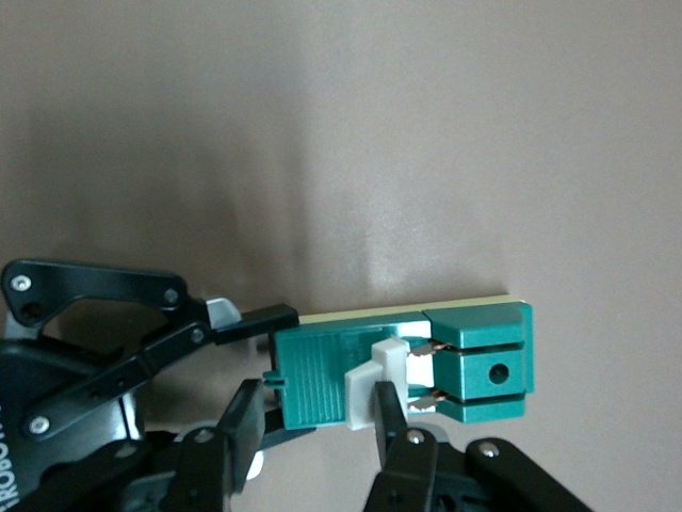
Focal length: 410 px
From the viewpoint of this photo, the point at column 233, row 413 is 131 mm away.
The vector from the point at column 270, row 62 to the point at column 291, row 38 has a length of 15 mm.
distance from the point at column 390, row 156 to the point at column 171, row 351 is roughly 130 mm
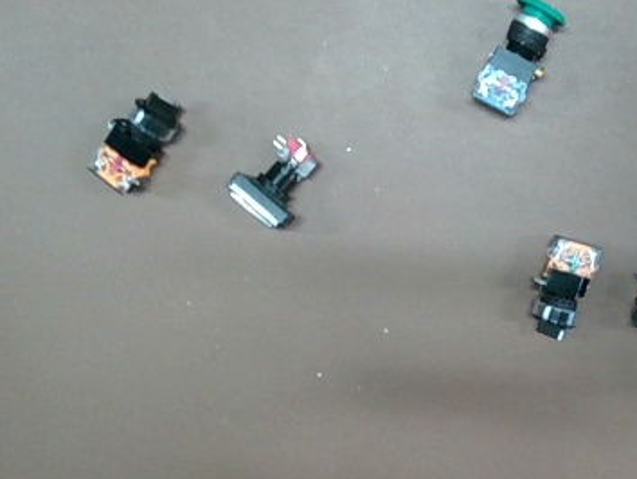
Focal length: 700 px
From the viewpoint of this photo, the point at column 49, row 60 is 588 mm away.
The vector from the point at column 134, row 406 to the point at column 164, row 411 has a length of 27 mm.
distance from the point at column 110, row 443 to the point at column 529, row 134 is roughly 439 mm
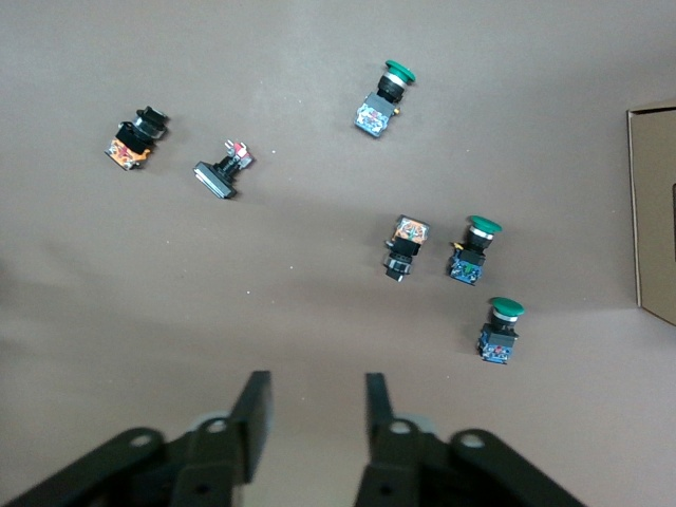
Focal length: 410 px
From the viewpoint of this photo, the point at column 449, row 394 is 559 mm away.
The vector from the point at column 114, row 132 to the point at column 335, row 111 has a length of 272 mm.
distance from the point at column 300, row 238 to the point at column 284, row 213 is roughly 36 mm
